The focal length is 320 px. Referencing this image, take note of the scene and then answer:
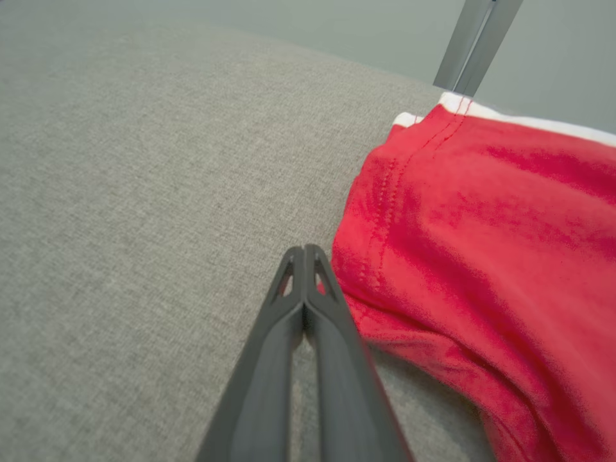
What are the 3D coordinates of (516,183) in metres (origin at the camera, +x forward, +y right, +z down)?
(0.119, 0.077, -0.017)

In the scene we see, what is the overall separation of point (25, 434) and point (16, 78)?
24.2 cm

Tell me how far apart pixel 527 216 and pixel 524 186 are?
0.01 m

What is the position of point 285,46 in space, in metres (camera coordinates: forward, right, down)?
(0.302, -0.021, -0.178)

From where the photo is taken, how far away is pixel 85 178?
0.510 ft

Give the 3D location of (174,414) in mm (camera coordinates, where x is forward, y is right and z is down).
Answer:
(100, -43, 59)

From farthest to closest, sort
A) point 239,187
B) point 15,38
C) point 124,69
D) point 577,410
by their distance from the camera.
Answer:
point 15,38, point 124,69, point 239,187, point 577,410

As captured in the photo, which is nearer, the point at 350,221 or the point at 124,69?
the point at 350,221

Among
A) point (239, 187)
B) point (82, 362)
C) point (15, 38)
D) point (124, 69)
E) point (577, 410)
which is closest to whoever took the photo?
point (577, 410)

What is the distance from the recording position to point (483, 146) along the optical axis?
0.449ft

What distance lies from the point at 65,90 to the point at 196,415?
22.7 cm

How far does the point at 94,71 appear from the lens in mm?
223

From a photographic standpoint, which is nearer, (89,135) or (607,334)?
(607,334)

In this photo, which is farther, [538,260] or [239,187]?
[239,187]

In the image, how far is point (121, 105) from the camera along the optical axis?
0.646 feet

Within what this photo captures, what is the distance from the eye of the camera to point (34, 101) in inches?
7.60

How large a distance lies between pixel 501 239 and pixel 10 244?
0.20 m

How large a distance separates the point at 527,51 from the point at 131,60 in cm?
54.0

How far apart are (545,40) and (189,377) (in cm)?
61.3

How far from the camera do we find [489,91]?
535mm

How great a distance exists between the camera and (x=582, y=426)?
3.03 inches

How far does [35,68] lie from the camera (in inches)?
8.67

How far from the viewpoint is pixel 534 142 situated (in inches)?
5.36
